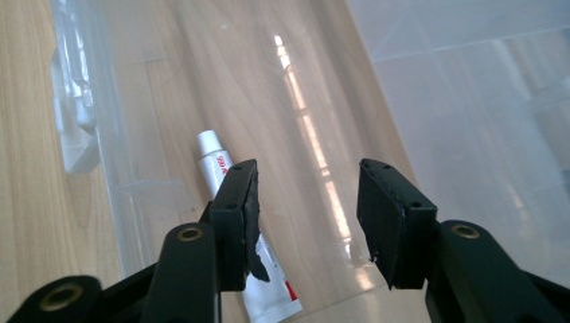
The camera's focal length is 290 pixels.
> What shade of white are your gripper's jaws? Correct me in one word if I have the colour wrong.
Black
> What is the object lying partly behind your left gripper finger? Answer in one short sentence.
It is a white squeeze tube with a cap and some red markings.
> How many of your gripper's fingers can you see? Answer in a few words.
Two fingers.
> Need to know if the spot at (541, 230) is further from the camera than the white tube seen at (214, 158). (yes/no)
Yes
